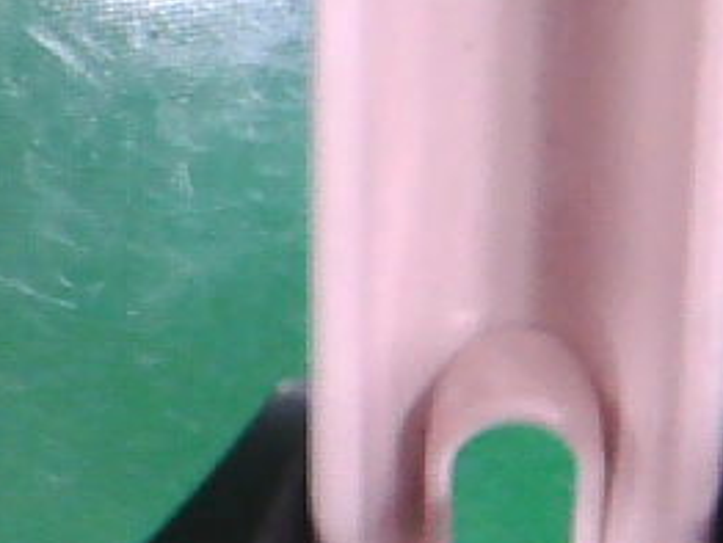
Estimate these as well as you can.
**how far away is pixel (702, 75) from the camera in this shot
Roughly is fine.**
10 cm

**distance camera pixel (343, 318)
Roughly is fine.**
11 cm

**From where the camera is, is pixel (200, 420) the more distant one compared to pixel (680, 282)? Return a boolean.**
true

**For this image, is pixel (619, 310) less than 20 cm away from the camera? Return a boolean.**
true

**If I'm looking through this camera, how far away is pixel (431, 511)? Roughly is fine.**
10 cm

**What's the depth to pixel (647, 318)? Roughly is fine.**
11 cm

